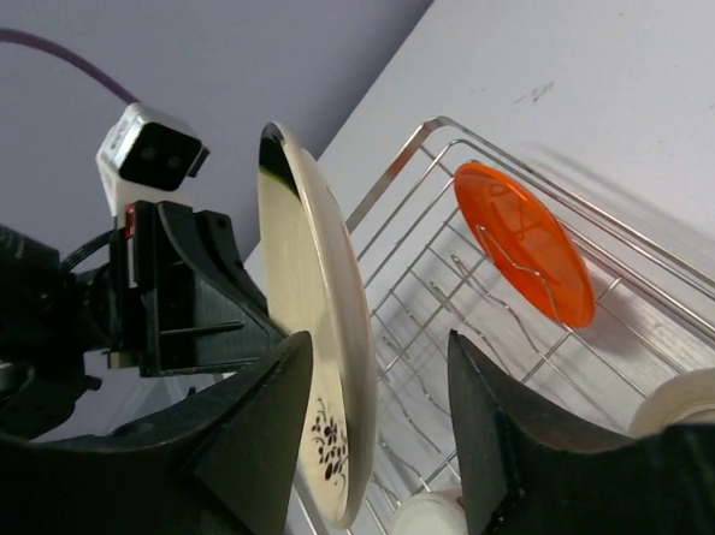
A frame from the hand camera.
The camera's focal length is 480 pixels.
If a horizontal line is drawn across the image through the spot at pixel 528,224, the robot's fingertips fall below it.
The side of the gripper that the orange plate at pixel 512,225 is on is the right.
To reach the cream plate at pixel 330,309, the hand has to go left.
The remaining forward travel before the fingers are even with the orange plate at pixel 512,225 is 166 millimetres.
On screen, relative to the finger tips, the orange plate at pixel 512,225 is higher.
